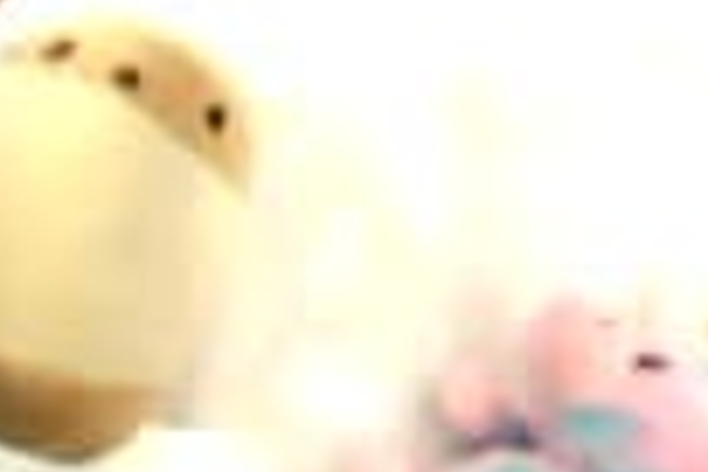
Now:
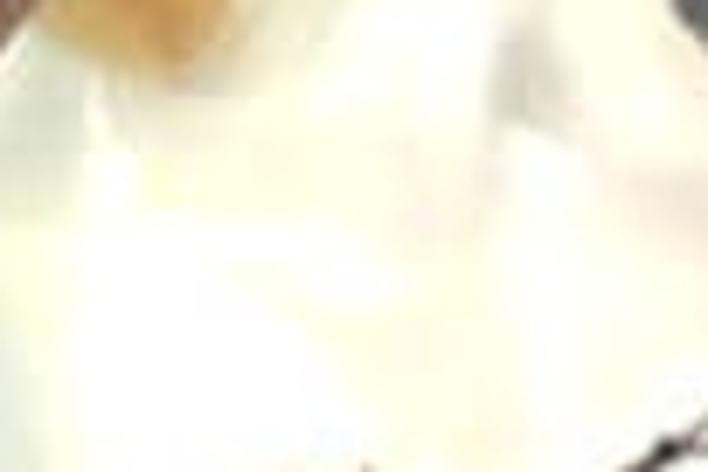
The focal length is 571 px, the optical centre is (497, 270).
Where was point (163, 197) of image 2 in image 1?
out of view
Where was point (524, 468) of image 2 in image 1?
out of view
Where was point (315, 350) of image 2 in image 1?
[698, 163]
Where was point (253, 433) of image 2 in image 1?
[631, 231]
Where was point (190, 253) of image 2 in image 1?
[587, 41]
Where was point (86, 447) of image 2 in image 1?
[422, 210]
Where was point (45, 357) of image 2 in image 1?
[393, 99]
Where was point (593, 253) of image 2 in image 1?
out of view
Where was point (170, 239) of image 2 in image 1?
[566, 23]
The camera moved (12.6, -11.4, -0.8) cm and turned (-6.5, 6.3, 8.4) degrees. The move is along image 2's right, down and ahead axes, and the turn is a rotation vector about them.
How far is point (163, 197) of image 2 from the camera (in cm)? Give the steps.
Same point in image 1: out of view, so can't triangulate
Depth by eye ≈ 21.5 cm
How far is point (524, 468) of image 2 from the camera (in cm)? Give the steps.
Same point in image 1: out of view, so can't triangulate
Depth by eye ≈ 27.6 cm
